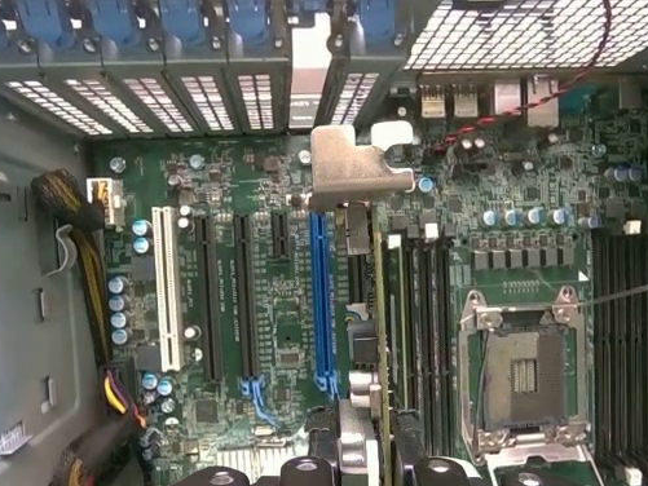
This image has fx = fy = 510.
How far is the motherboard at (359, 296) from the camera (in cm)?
28.6
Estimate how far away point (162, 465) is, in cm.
27.9
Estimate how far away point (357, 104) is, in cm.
22.8
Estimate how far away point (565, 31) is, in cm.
20.7
